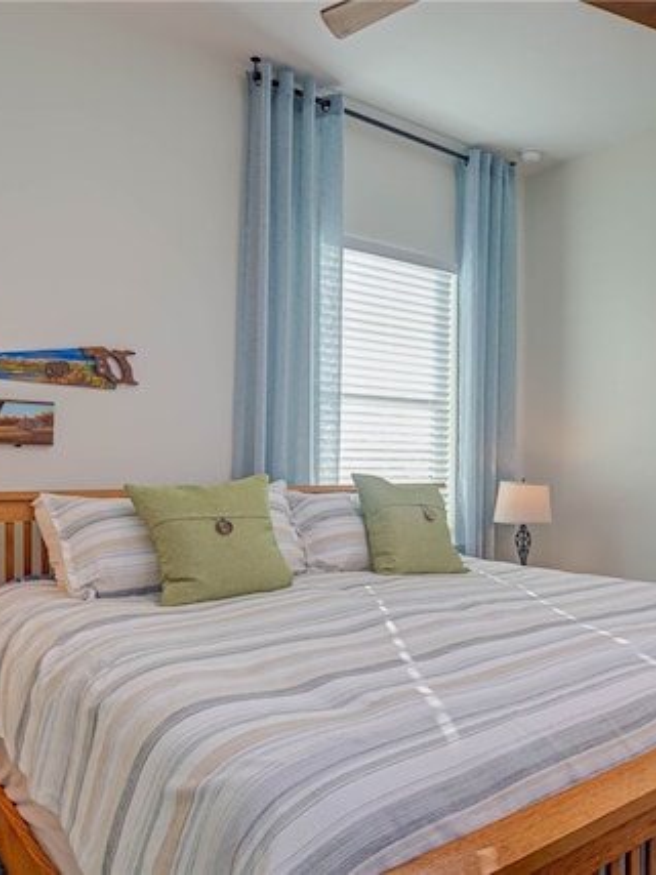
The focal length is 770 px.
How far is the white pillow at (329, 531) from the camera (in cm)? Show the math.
Endpoints: (292, 524), (364, 524)
True span ≈ 26.5 cm
Span in the image = 364 − 292 = 72 px
Depth = focal length × true span ÷ span in the image = 770 × 26.5 ÷ 72 = 283.4 cm
